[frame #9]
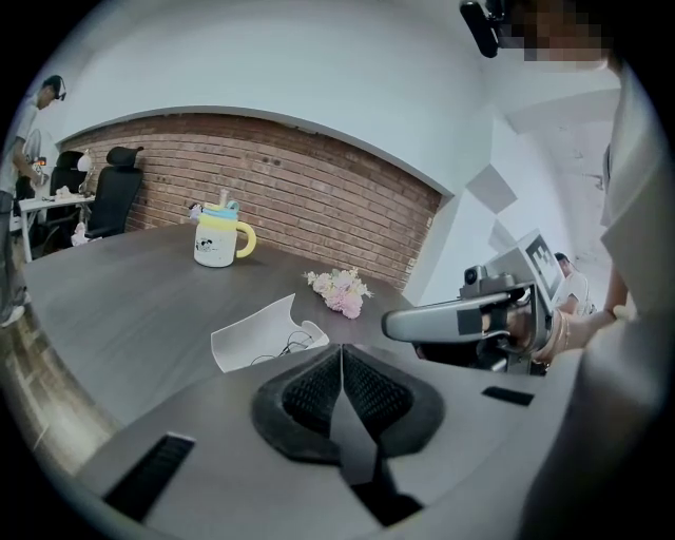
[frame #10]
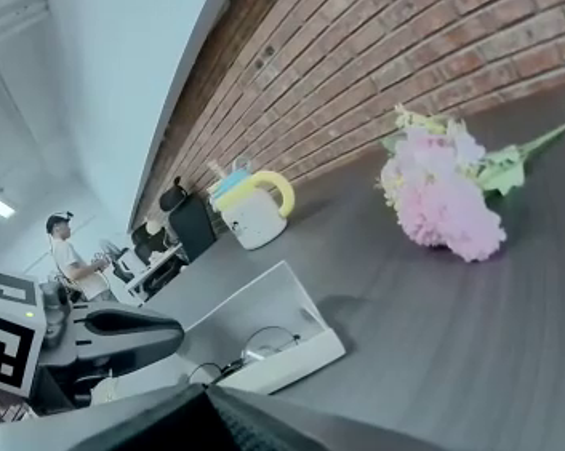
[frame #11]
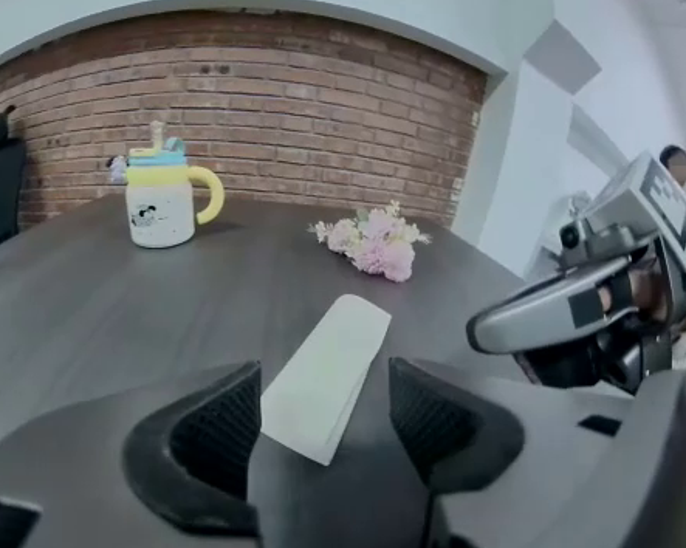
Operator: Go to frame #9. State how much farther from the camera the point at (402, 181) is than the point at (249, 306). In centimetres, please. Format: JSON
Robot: {"answer_cm": 58.6}
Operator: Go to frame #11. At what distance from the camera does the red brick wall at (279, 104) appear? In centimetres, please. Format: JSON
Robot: {"answer_cm": 67.4}
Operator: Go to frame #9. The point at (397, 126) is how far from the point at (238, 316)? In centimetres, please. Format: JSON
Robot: {"answer_cm": 107.9}
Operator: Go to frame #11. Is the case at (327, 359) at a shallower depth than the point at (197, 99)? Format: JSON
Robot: {"answer": true}
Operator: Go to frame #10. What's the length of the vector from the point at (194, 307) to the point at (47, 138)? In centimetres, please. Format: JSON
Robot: {"answer_cm": 367.6}
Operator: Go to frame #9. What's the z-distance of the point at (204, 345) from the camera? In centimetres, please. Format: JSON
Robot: {"answer_cm": 17.4}
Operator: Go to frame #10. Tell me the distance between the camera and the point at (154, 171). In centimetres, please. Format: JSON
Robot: {"answer_cm": 188.1}
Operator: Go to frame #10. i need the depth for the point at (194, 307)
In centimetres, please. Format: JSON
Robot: {"answer_cm": 42.3}
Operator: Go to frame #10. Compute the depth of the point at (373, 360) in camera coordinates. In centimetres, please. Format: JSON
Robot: {"answer_cm": 15.4}
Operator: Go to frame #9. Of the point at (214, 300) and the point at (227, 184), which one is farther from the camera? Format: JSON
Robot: {"answer": "point at (227, 184)"}
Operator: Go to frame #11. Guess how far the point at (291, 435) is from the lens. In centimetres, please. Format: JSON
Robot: {"answer_cm": 13.5}
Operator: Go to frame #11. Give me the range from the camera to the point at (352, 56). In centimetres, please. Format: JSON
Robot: {"answer_cm": 63.0}
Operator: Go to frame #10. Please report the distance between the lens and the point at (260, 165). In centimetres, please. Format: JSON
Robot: {"answer_cm": 117.1}
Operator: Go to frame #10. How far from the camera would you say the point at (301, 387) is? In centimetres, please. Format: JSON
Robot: {"answer_cm": 15.9}
